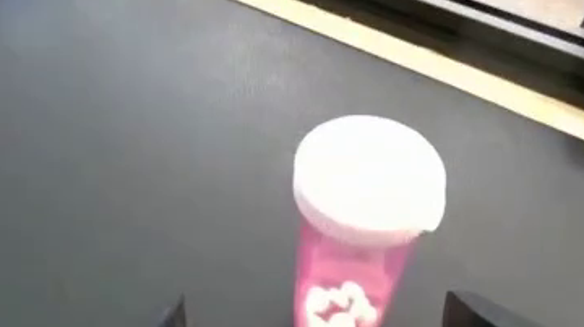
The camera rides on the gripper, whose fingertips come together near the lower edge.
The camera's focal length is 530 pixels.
The distance from the fingertips to the pink bottle located at (362, 242) is 0.026 meters.
